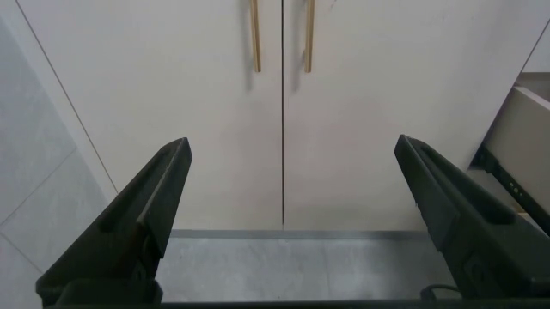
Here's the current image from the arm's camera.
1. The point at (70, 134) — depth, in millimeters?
571 millimeters
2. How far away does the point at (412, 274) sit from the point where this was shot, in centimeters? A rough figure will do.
79 centimeters
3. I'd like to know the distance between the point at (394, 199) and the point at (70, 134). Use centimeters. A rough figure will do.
74 centimeters
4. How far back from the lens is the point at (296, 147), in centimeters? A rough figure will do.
58 centimeters
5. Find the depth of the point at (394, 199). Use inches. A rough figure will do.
27 inches
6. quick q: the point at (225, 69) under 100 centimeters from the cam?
Yes
